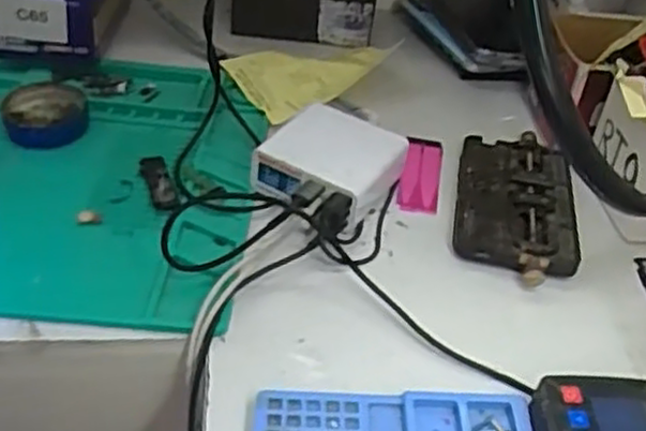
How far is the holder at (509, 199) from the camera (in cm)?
60.4
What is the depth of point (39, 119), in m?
0.605
